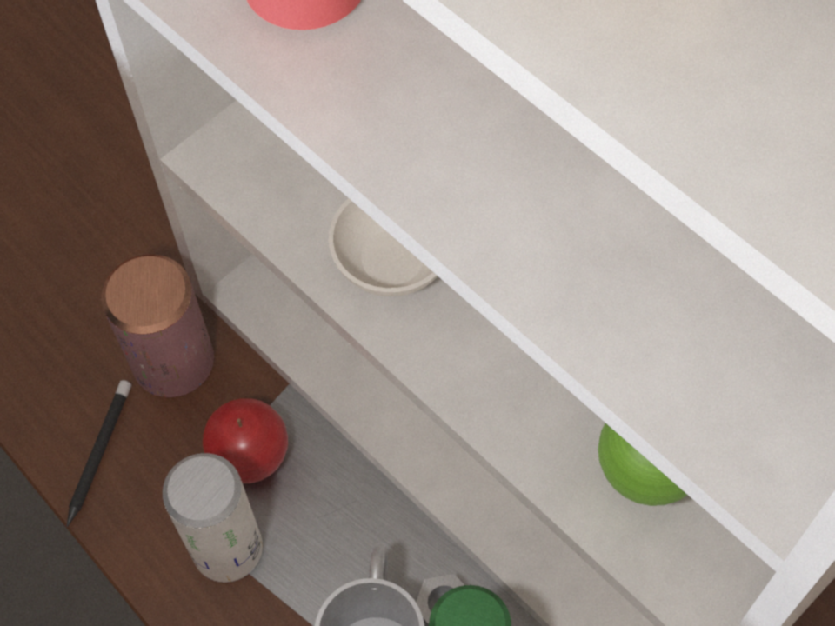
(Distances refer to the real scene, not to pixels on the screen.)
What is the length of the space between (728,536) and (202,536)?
1.149ft

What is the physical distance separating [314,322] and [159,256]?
0.149m

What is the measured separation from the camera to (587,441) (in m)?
0.872

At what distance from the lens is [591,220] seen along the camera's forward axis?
28.09 inches

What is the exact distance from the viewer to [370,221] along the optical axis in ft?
3.066

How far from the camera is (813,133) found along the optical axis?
0.498 meters

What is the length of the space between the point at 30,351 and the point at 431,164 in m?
0.536

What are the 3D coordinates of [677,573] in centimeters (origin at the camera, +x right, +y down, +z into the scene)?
(15.3, 15.3, 83.3)

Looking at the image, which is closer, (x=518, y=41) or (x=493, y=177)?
(x=518, y=41)

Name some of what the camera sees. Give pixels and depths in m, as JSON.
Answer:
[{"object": "pen", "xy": [98, 449], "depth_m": 1.096}, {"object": "mug", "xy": [370, 600], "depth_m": 0.996}]

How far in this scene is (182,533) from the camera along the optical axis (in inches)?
38.06

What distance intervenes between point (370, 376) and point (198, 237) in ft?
0.562

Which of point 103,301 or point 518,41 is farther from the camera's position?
point 103,301

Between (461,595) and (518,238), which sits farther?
(461,595)

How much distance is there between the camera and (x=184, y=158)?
97.2cm

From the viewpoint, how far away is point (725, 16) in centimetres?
52.2

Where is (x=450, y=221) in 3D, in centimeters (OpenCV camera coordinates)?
(1.6, -4.6, 71.4)

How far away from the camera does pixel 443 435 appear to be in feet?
3.573
